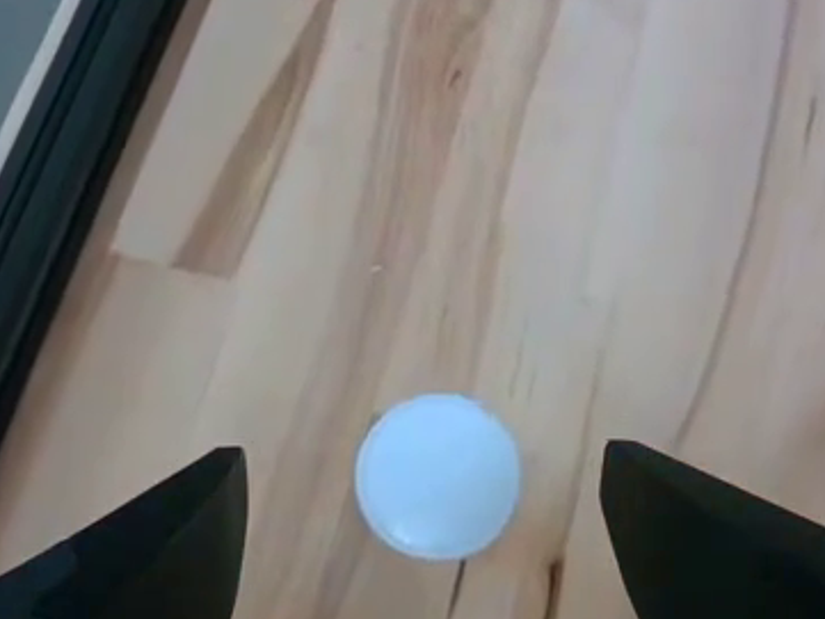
Input: How far away from the viewer does the white cap at (439, 478) sit in inches? Number only.
Output: 4
Input: To pick up the white cap at (439, 478), how wide is it across in inches? Number only.
Output: 1
